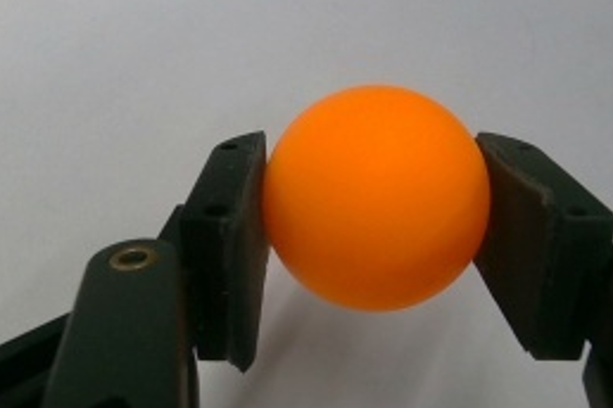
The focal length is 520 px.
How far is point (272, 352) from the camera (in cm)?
13.0
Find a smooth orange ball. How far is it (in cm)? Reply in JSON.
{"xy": [376, 193], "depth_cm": 8.8}
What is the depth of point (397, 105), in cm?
9.6
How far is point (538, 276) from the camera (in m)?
0.084
